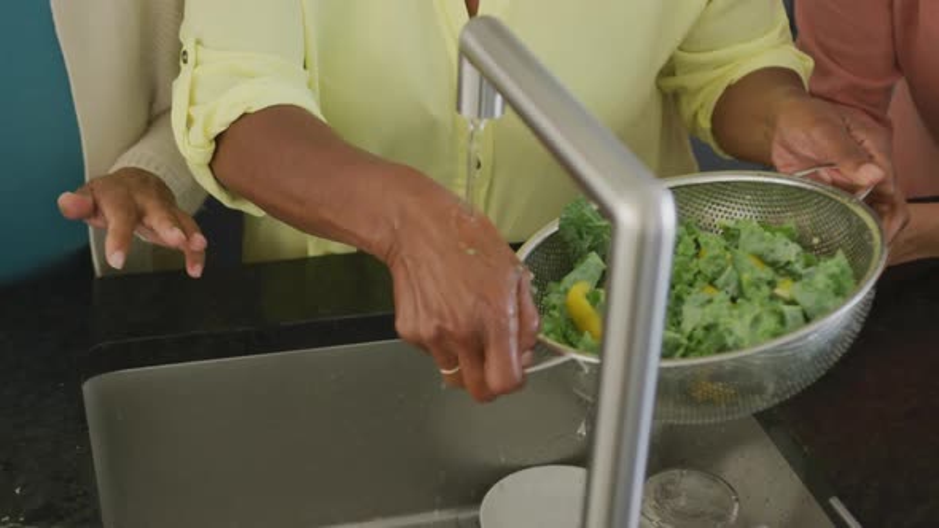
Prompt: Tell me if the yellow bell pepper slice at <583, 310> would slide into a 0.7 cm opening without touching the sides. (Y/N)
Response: N

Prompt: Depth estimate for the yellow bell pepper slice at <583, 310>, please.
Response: 120.4 cm

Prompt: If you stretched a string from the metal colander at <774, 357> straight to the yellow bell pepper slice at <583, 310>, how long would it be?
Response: 14.5 cm

